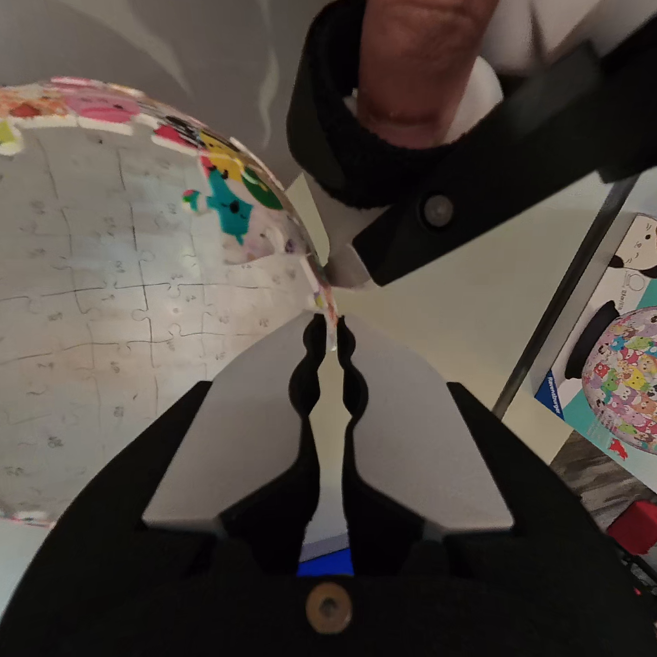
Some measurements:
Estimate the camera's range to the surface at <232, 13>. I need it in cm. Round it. Approximately 16 cm.
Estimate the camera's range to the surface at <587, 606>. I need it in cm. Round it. Approximately 5 cm.
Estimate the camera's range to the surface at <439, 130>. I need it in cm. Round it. Approximately 8 cm.
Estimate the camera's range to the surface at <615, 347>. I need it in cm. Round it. Approximately 32 cm.
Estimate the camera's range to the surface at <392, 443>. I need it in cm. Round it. Approximately 8 cm.
